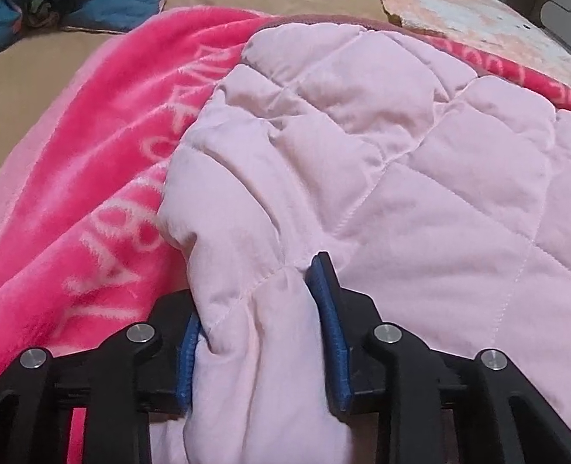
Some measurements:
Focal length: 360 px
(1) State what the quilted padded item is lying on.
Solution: A bright pink, fuzzy fabric
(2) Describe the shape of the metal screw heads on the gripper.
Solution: The screw heads are round.
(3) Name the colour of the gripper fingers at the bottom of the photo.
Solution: Black or very dark grey
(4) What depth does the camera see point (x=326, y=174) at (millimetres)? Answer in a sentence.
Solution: Its depth is about 136 mm.
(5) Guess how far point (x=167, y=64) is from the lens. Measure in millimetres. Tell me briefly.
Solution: 325 mm from the camera.
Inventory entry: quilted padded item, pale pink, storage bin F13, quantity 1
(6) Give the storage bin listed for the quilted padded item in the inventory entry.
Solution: The listed storage bin is F13.
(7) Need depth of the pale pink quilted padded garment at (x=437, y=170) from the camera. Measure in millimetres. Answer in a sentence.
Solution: It's roughly 142 mm from the lens.
